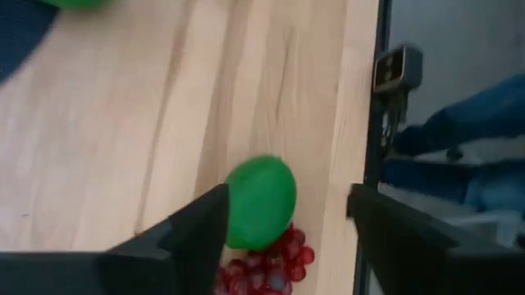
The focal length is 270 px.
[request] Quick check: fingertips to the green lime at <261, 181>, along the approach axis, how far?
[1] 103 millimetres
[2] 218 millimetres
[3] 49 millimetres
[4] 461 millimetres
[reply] 1
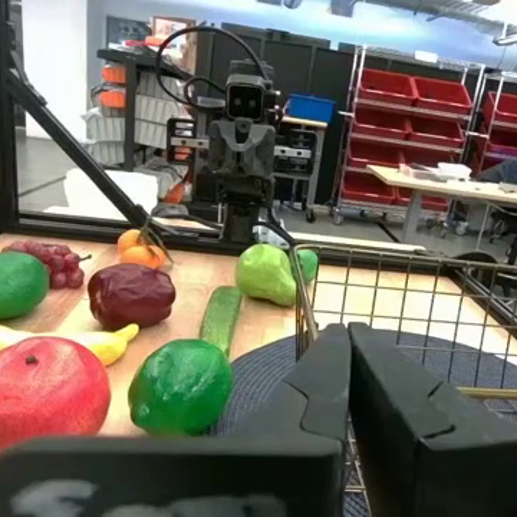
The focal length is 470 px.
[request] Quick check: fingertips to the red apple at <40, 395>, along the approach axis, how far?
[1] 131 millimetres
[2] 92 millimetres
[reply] 1
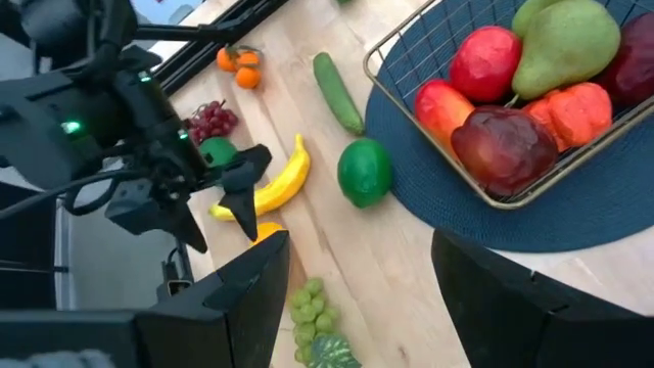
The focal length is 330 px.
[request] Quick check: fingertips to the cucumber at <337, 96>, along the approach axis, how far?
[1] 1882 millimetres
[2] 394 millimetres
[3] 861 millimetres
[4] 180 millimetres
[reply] 2
